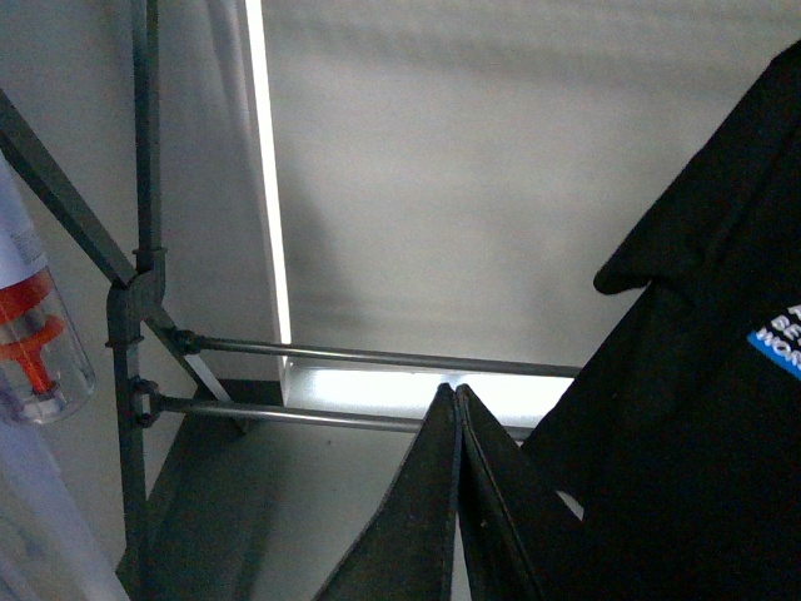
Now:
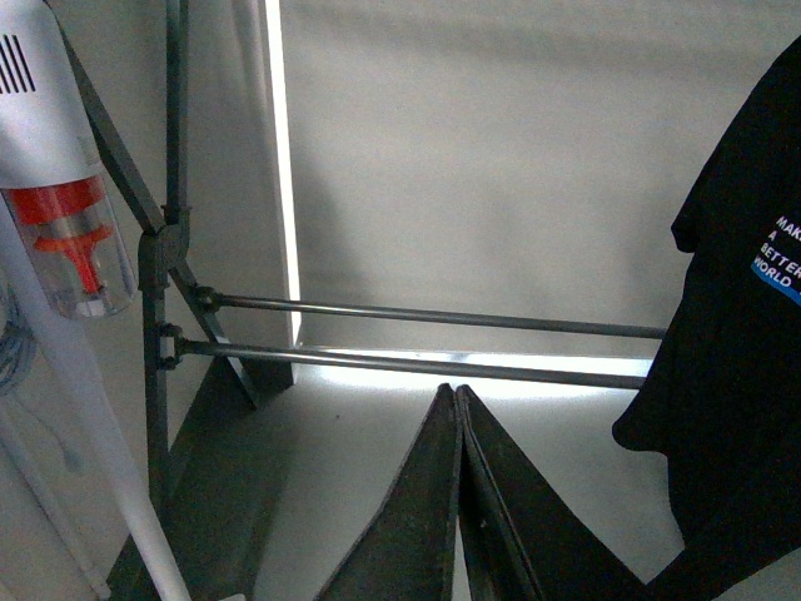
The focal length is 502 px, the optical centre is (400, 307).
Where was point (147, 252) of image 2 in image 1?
[116, 309]
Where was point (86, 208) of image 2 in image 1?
[30, 309]
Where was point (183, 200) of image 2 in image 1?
[156, 243]
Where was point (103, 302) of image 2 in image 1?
[56, 401]
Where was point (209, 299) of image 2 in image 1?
[189, 342]
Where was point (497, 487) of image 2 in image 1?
on the gripper
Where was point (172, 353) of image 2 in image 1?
[147, 410]
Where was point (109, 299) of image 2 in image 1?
[64, 396]
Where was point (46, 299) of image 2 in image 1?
out of view
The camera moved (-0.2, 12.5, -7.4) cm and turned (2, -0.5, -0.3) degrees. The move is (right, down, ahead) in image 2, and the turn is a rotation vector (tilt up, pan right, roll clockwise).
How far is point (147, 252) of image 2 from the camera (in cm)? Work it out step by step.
In image 1: (116, 309)
Lens distortion: small
Without the rotation = (116, 309) rotated by (-2, 0.5, 0.3) degrees = (122, 325)
Disparity in y = 325 - 252 = 73 px
Pixels from centre = 325 - 307 = 18 px
Depth = (focal length * move down - pixels from centre * move ahead) / disparity = (502 * 12.5 - 18 * (-7.4)) / 73 = (6275 - (-133.2)) / 73 = 6408.2 / 73 = 87.8 cm
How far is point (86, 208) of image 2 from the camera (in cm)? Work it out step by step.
In image 1: (30, 309)
Lens distortion: small
Without the rotation = (30, 309) rotated by (-2, 0.5, 0.3) degrees = (36, 325)
Disparity in y = 325 - 208 = 117 px
Pixels from centre = 325 - 307 = 18 px
Depth = (focal length * move down - pixels from centre * move ahead) / disparity = (502 * 12.5 - 18 * (-7.4)) / 117 = (6275 - (-133.2)) / 117 = 6408.2 / 117 = 54.8 cm
